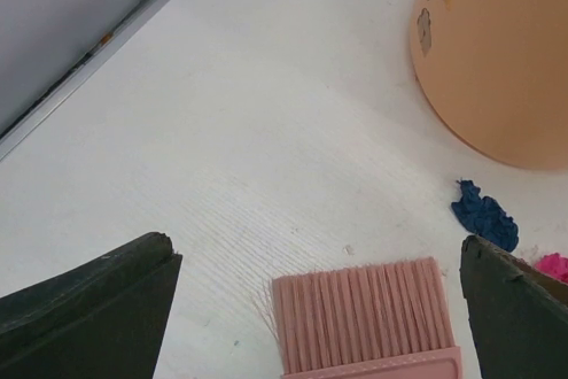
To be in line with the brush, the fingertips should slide 0.030 meters right.
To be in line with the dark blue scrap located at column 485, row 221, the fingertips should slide 0.117 meters right.
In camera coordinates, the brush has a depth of 0.336 meters.
